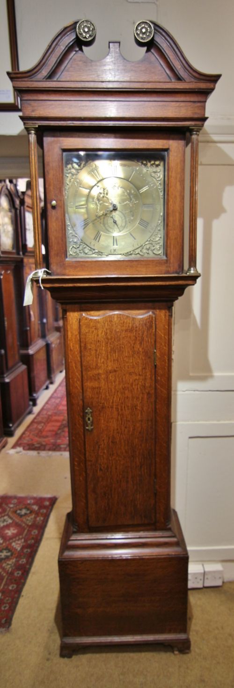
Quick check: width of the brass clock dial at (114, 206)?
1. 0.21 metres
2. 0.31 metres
2
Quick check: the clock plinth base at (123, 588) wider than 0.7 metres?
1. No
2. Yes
1
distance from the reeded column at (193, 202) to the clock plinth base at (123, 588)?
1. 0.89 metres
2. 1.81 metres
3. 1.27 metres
3
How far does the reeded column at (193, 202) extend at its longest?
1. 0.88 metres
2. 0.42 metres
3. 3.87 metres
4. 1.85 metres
2
